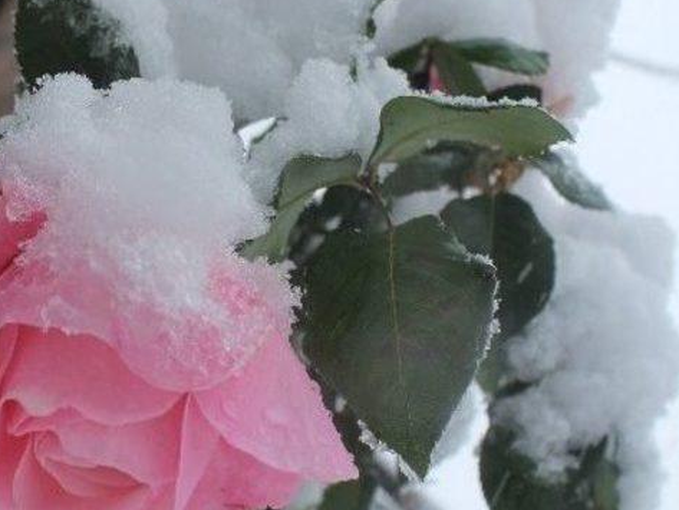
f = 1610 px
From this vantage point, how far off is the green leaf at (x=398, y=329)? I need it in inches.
12.9 in

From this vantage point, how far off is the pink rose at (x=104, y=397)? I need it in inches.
11.6 in

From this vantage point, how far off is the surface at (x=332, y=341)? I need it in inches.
13.2 in

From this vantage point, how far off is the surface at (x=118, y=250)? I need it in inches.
11.8 in

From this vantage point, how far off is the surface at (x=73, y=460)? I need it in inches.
11.9 in

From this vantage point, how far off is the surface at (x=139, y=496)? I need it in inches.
12.1 in

